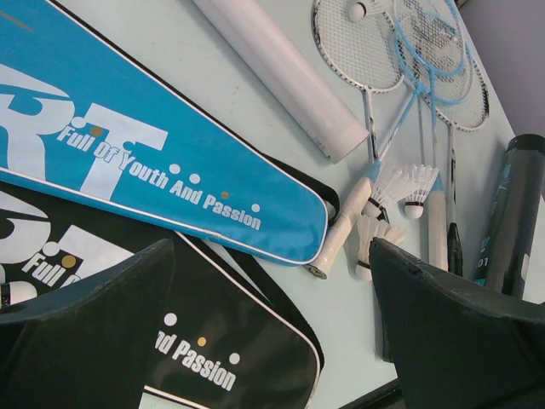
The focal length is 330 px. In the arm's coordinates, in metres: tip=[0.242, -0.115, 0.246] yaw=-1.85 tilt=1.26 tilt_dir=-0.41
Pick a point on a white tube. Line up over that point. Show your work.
White tube: pixel (254, 36)
Where the gripper would land: (191, 294)
Offset right in the picture: about 0.048 m
Offset up in the picture: about 0.328 m
Picture right, in the arm's axes = (cos(yaw), sin(yaw)) = (cos(-1.85), sin(-1.85)) = (-0.276, -0.961)
Picture up, in the arm's axes = (-sin(yaw), cos(yaw)) = (0.961, -0.276)
Move = offset right * picture right + offset up * picture up = 0.048 * (-0.276, -0.961) + 0.328 * (0.961, -0.276) = (0.302, -0.137) m
New position = tip + move = (0.242, -0.115) + (0.302, -0.137) = (0.544, -0.252) m
Length of the move = sqrt(0.302^2 + (-0.137)^2) = 0.332 m
Lined up to begin with (within 0.02 m)? 0.332 >= 0.02, so no
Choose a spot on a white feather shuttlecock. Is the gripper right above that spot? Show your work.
White feather shuttlecock: pixel (394, 185)
Where the gripper would land: (191, 294)
Offset right in the picture: about 0.255 m
Offset up in the picture: about 0.149 m
Picture right, in the arm's axes = (cos(yaw), sin(yaw)) = (cos(-1.85), sin(-1.85)) = (-0.276, -0.961)
Picture up, in the arm's axes = (-sin(yaw), cos(yaw)) = (0.961, -0.276)
Move = offset right * picture right + offset up * picture up = 0.255 * (-0.276, -0.961) + 0.149 * (0.961, -0.276) = (0.073, -0.286) m
New position = tip + move = (0.242, -0.115) + (0.073, -0.286) = (0.315, -0.401) m
Length of the move = sqrt(0.073^2 + (-0.286)^2) = 0.295 m
Lined up (within 0.02 m)? 0.295 >= 0.02, so no
